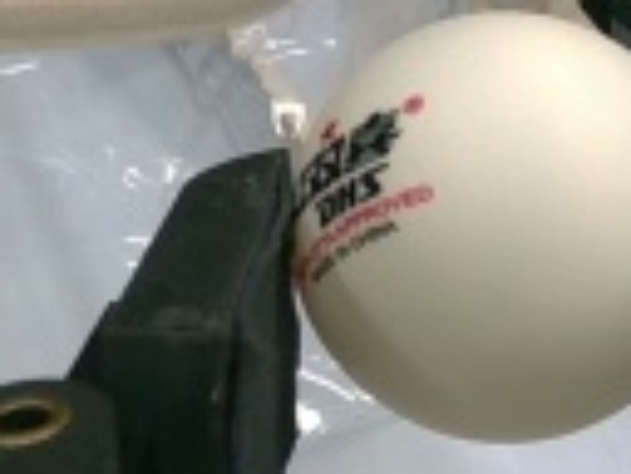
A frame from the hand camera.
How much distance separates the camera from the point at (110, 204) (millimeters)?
413 millimeters
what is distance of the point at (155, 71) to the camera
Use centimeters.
46 centimeters
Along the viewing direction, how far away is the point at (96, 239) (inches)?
16 inches
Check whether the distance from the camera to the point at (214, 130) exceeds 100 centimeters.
no
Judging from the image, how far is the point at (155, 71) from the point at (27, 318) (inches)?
5 inches
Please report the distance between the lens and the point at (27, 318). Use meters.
0.37 meters
